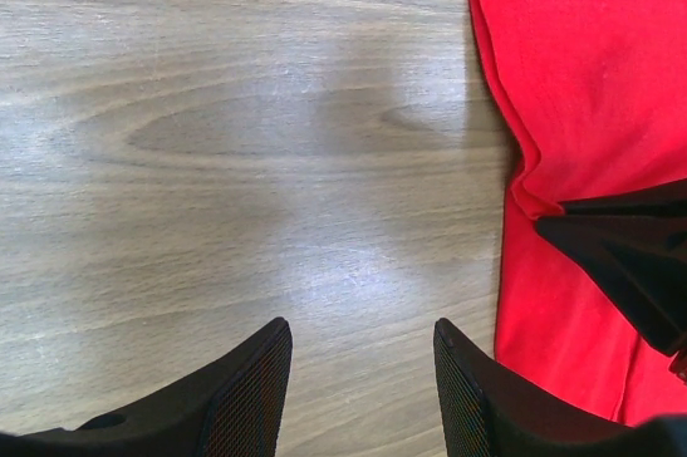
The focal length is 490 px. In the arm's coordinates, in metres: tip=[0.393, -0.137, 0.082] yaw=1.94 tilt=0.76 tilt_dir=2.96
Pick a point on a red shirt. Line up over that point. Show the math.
Red shirt: pixel (628, 62)
Going straight down, the gripper lands at: (295, 277)
Offset right in the picture ≈ 0.175 m
Offset up in the picture ≈ 0.094 m
Picture right, in the arm's axes = (cos(yaw), sin(yaw)) = (cos(1.94), sin(1.94)) = (-0.361, 0.933)
Picture up, in the arm's axes = (-sin(yaw), cos(yaw)) = (-0.933, -0.361)
Move = offset right × picture right + offset up × picture up = 0.175 × (-0.361, 0.933) + 0.094 × (-0.933, -0.361) = (-0.151, 0.129) m
Target = tip + move = (0.393, -0.137) + (-0.151, 0.129) = (0.242, -0.008) m
Distance to move = √((-0.151)² + 0.129²) = 0.199 m
Lined up already (within 0.02 m)? 0.199 ≥ 0.02, so no
